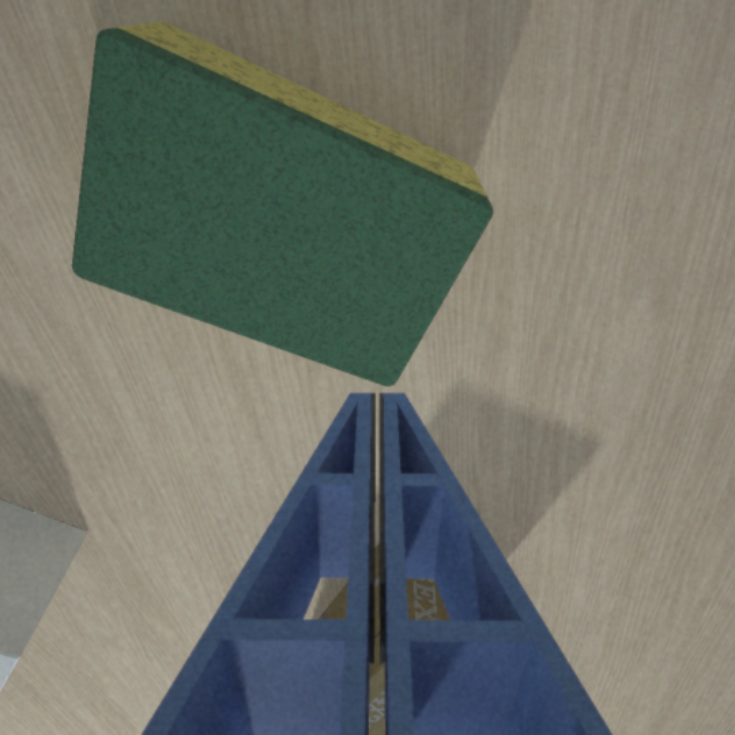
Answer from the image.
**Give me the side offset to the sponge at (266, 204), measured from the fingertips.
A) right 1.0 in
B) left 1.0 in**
B)

